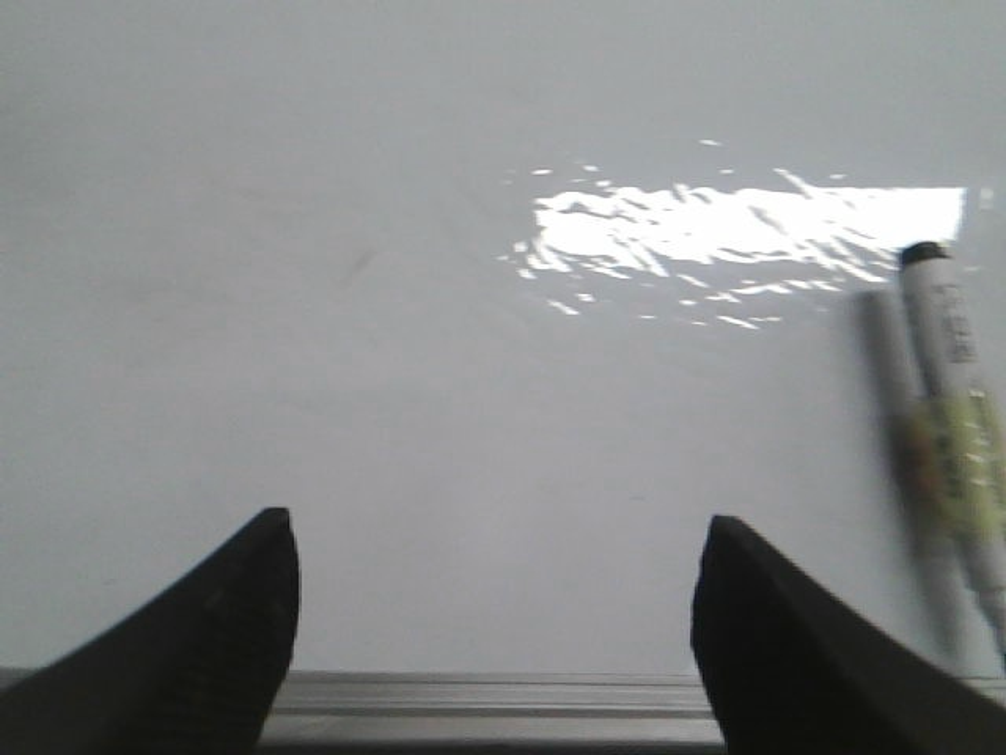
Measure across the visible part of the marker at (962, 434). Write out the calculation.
True size: about 12.6 cm
Endpoints: (930, 242), (1001, 658)
Size in the image = sqrt((1001 - 930)^2 + (658 - 242)^2) = 422 px
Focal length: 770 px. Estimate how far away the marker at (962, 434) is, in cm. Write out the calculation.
Depth = focal length * true size / size in the image = 770 * 12.6 / 422 = 23.0 cm
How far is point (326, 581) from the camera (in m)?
0.24
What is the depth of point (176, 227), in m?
0.26
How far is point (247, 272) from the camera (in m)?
0.26
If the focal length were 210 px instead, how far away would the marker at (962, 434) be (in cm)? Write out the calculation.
Depth = focal length * true size / size in the image = 210 * 12.6 / 422 = 6.3 cm
